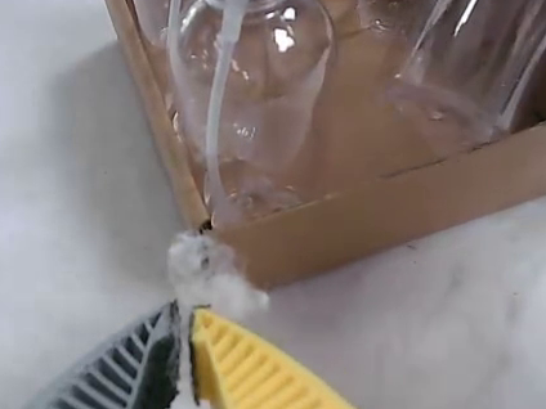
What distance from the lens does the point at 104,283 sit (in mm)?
202

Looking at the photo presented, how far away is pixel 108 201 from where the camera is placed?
22.4 cm

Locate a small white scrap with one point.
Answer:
(201, 269)

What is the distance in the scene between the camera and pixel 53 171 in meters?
0.232

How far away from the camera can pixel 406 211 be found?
0.637ft

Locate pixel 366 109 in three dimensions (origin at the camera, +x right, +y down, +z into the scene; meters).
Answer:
(0.039, -0.039, 0.248)

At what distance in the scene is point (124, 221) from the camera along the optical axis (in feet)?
0.714

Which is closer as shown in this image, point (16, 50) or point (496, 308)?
point (496, 308)

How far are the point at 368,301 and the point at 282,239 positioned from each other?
0.041m

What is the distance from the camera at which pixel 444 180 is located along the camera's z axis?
187 mm

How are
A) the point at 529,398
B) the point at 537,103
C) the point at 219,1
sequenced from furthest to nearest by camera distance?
the point at 537,103 → the point at 529,398 → the point at 219,1

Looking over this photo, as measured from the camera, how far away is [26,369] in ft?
0.600

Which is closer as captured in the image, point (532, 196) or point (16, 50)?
point (532, 196)

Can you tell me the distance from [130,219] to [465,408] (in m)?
0.130

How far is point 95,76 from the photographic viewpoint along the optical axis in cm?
26.6

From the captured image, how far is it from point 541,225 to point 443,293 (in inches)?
1.84

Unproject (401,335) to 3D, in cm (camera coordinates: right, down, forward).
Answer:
(4.1, 4.2, 19.2)
